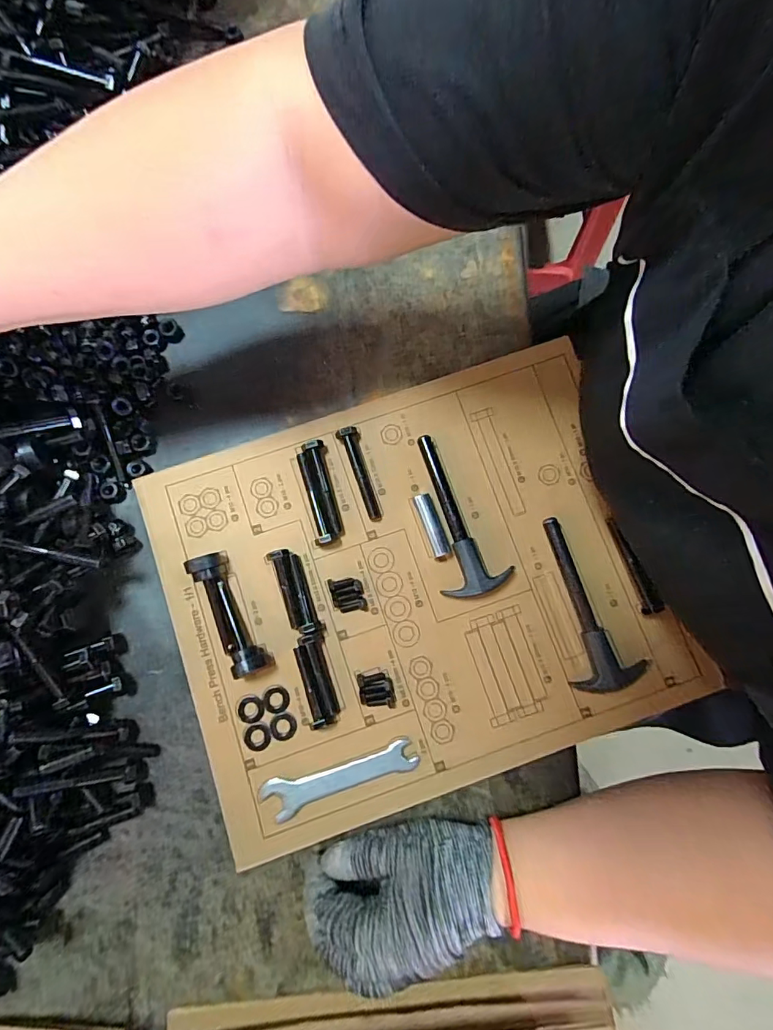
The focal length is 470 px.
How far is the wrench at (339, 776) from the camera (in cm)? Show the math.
Edges: (260, 802), (410, 742)
True size parallel to the image plane ≈ 11.8 cm
Size in the image = √((410 − 260)² + (802 − 742)²) = 162 px
Distance from the camera = focal length × true size / size in the image = 470 × 11.8 / 162 = 34.2 cm
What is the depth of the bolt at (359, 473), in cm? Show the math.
Edges: (343, 427), (380, 520)
True size parallel to the image plane ≈ 7.9 cm
Size in the image = √((380 − 343)² + (520 − 427)²) = 100 px
Distance from the camera = focal length × true size / size in the image = 470 × 7.9 / 100 = 37.1 cm
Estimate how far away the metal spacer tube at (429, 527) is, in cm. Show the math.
Edges: (419, 494), (446, 560)
True size parallel to the image plane ≈ 5.6 cm
Size in the image = √((446 − 419)² + (560 − 494)²) = 71 px
Distance from the camera = focal length × true size / size in the image = 470 × 5.6 / 71 = 37.1 cm
